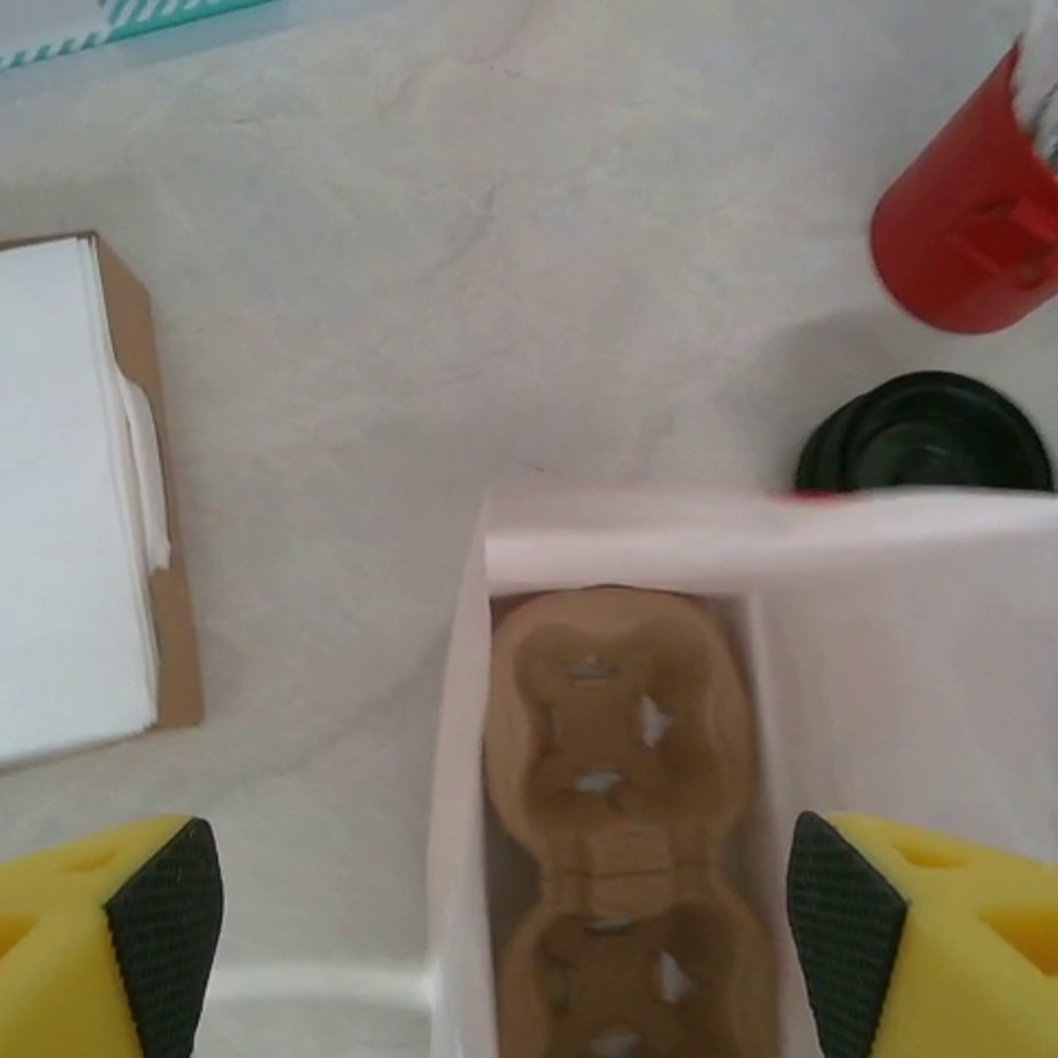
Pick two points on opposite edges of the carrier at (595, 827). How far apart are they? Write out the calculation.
Real span ≈ 9.6 cm
Endpoints: (509, 833), (746, 819)
Apparent span = √((746 - 509)² + (833 - 819)²) = 237 px
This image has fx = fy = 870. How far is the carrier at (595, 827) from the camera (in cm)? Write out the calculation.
Depth = focal length × real span / apparent span = 870 × 9.6 / 237 = 35.2 cm
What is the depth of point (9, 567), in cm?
33.0
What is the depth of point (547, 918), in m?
0.33
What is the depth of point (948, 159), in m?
0.35
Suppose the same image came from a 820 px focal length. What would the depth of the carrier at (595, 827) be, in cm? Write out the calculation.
Depth = focal length × real span / apparent span = 820 × 9.6 / 237 = 33.2 cm
